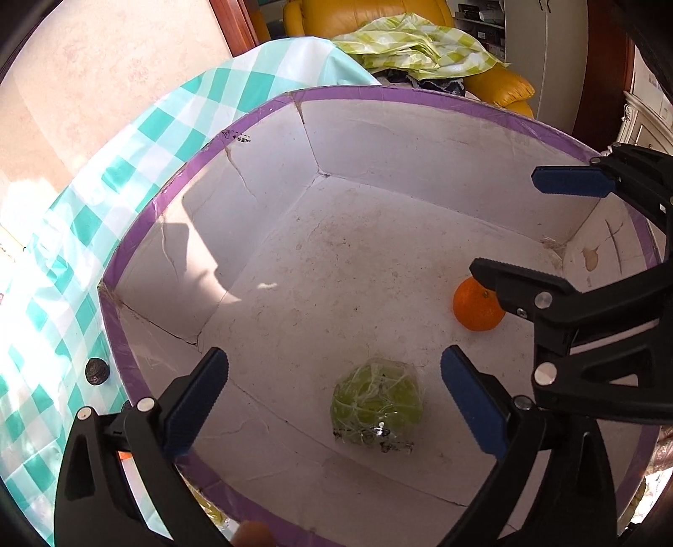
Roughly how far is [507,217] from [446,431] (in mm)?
192

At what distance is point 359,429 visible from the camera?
0.418 ft

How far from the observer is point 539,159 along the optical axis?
13.6cm

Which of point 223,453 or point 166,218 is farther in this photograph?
point 166,218

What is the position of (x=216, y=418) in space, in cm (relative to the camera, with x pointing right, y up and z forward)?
(-6.6, -7.9, 11.7)

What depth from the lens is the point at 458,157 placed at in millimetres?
186

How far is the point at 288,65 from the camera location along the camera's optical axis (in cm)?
21.8

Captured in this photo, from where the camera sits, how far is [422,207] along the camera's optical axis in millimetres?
244

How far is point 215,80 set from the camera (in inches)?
11.49

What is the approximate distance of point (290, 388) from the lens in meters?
0.18

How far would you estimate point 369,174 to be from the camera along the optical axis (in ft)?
0.85

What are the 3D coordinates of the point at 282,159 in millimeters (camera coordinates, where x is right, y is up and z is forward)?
(-54, 120, 244)

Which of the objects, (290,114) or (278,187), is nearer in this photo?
(290,114)

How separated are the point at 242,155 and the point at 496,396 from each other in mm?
247

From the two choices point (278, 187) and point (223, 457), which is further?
point (278, 187)

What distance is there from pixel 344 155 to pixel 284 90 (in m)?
0.11

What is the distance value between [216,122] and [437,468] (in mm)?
464
